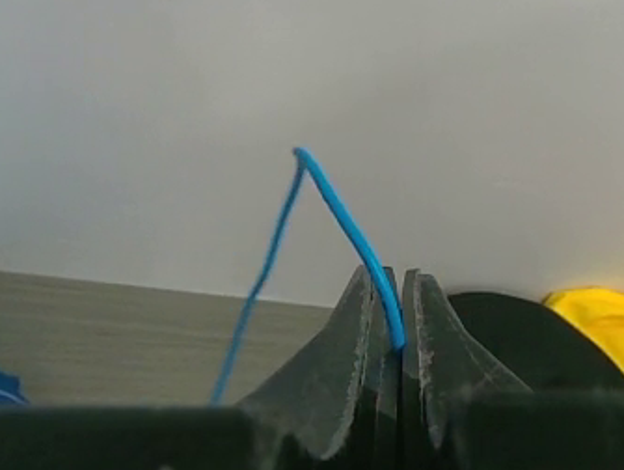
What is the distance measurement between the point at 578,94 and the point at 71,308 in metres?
0.457

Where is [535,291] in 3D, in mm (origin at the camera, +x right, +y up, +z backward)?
(227, -58, -726)

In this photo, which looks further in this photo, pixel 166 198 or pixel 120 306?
pixel 120 306

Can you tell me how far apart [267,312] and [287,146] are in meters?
0.210

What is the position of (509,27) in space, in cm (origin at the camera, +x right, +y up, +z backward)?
(13.1, 13.9, -47.0)

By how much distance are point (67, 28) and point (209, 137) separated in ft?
0.399

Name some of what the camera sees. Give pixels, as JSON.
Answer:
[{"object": "blue cable", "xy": [328, 196]}]

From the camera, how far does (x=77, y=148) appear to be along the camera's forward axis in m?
0.554

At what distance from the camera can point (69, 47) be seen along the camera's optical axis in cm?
48.3

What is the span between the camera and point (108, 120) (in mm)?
533

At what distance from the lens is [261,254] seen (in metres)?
0.663

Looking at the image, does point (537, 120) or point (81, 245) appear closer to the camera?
point (537, 120)

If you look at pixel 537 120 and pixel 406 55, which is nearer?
pixel 406 55

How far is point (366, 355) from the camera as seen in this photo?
95 mm

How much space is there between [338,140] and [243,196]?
3.83 inches

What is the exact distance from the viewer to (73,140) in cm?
54.9

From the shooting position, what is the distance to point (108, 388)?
2.067 feet

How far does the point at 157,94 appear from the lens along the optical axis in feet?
1.688
